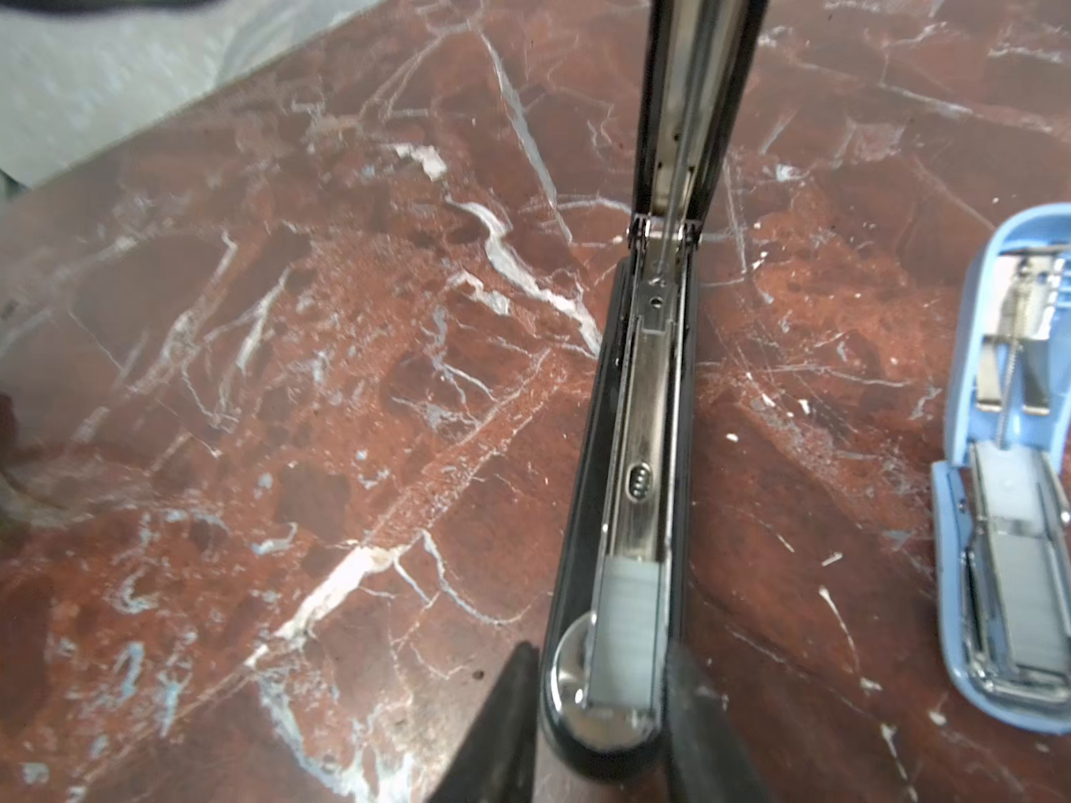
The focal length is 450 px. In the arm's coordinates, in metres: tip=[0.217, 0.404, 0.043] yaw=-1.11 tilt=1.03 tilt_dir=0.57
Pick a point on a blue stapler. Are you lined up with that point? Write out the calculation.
Blue stapler: pixel (1046, 286)
Where the gripper would land if lowered straight down: (589, 663)
Gap right in the image ≈ 0.115 m
Gap up in the image ≈ 0.072 m
Image right, in the arm's axes = (cos(yaw), sin(yaw)) = (cos(-1.11), sin(-1.11)) = (0.445, -0.896)
Image up, in the arm's axes = (-sin(yaw), cos(yaw)) = (0.896, 0.445)
Move = gap right * image right + gap up * image up = 0.115 * (0.445, -0.896) + 0.072 * (0.896, 0.445) = (0.116, -0.071) m
Goal = tip + move = (0.217, 0.404) + (0.116, -0.071) = (0.333, 0.333) m
Length of the move = sqrt(0.116^2 + (-0.071)^2) = 0.136 m
Lined up (within 0.02 m)? 0.136 >= 0.02, so no
